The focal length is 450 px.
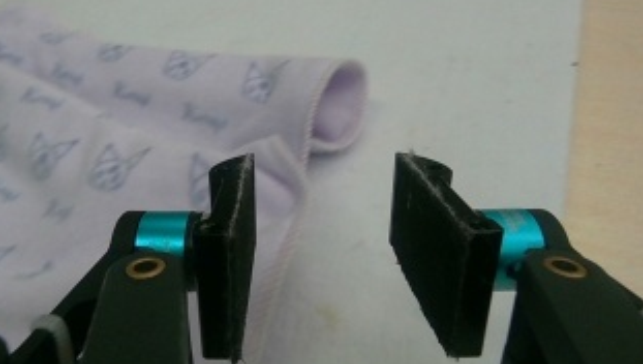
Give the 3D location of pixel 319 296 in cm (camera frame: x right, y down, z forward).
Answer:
(-0.1, 4.4, 17.3)

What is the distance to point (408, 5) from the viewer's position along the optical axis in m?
0.310

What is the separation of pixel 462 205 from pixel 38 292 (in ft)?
0.553

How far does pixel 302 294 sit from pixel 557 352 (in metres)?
0.121

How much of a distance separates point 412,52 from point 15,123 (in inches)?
8.88

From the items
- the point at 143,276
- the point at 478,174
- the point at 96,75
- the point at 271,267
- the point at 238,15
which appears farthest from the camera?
the point at 238,15

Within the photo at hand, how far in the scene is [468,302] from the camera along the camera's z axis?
77 millimetres

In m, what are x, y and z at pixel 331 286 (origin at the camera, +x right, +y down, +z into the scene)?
(0.004, 0.040, 0.176)

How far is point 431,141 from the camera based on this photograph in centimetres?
22.4

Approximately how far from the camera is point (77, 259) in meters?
0.180

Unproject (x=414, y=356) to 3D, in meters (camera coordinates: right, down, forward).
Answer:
(0.031, 0.059, 0.157)

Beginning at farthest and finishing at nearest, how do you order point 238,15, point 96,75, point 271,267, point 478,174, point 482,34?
point 238,15 → point 482,34 → point 96,75 → point 478,174 → point 271,267

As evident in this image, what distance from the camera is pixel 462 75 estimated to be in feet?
0.838

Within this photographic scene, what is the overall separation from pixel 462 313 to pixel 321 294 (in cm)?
10.1

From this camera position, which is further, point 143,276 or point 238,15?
point 238,15

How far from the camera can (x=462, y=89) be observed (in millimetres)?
248

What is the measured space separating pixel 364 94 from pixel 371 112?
17 millimetres

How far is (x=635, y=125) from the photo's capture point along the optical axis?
0.249 meters

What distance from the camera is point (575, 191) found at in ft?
0.729

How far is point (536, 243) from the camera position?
0.080 meters

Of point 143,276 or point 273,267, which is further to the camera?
point 273,267

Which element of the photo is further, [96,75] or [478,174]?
[96,75]

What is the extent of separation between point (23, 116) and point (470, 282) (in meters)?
0.238
